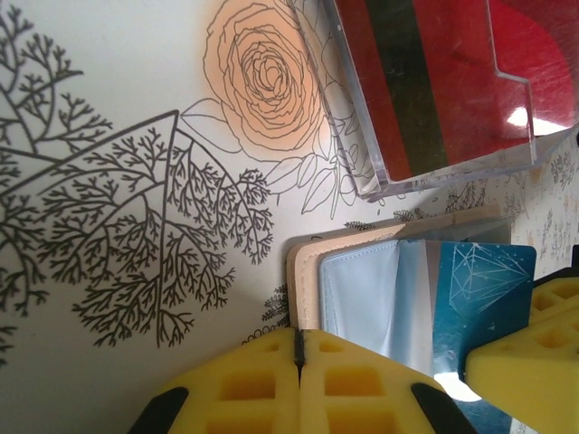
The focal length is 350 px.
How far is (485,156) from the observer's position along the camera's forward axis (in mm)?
100

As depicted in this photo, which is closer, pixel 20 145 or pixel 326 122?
pixel 20 145

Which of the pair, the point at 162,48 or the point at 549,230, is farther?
the point at 549,230

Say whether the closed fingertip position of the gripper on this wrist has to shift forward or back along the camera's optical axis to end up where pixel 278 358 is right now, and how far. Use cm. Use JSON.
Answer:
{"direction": "back", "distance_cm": 2.0}

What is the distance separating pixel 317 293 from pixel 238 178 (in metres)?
0.040

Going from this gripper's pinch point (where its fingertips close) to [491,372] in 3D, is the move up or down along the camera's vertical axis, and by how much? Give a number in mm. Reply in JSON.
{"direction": "down", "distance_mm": 22}

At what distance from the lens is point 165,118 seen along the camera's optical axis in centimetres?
7.0

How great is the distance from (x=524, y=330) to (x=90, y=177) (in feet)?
0.494

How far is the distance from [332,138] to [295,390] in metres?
0.070

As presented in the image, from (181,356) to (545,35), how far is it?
0.377ft

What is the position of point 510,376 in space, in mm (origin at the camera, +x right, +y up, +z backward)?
(76, -55, -122)

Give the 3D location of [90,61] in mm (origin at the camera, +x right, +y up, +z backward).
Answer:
(-35, 27, -60)

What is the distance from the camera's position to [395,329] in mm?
125

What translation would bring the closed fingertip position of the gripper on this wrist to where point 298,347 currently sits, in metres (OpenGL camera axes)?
(0.000, 0.006, 0.016)

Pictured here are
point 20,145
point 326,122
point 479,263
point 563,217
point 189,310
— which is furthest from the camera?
point 563,217

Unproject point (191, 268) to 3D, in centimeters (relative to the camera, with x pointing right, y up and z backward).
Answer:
(-2.2, -1.1, -7.6)

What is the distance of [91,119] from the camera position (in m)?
0.061

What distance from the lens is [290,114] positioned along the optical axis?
9.3 cm

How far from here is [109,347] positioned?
0.214ft

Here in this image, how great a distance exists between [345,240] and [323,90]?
45 millimetres

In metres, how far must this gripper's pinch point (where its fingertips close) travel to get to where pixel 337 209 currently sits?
0.041

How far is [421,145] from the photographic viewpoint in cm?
10.2

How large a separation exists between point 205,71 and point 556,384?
0.454ft

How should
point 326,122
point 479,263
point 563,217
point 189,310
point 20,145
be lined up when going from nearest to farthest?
point 20,145 < point 189,310 < point 326,122 < point 479,263 < point 563,217

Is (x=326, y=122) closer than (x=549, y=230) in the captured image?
Yes

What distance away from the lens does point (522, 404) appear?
0.120 m

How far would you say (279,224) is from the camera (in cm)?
9.2
